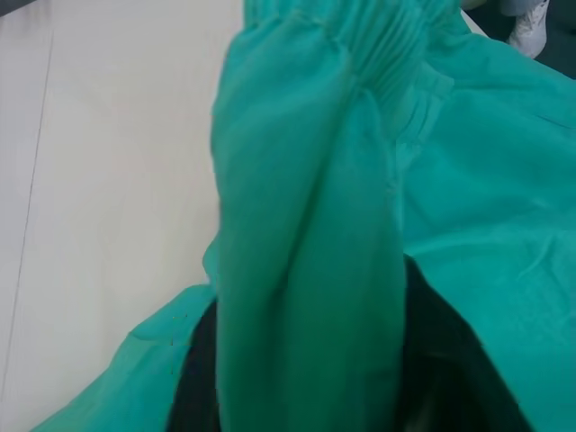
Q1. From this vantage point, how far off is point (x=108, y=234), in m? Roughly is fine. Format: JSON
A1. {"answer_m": 0.24}

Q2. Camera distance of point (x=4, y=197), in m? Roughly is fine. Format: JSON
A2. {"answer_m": 0.30}

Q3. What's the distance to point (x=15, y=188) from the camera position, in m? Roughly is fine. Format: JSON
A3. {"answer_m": 0.30}

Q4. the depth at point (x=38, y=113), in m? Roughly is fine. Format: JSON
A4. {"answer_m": 0.35}

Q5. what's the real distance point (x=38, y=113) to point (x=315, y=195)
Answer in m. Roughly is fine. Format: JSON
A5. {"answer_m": 0.40}

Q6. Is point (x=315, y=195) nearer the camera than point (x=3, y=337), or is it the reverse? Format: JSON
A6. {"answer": "point (x=315, y=195)"}

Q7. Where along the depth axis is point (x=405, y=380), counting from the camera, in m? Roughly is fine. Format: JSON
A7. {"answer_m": 0.06}

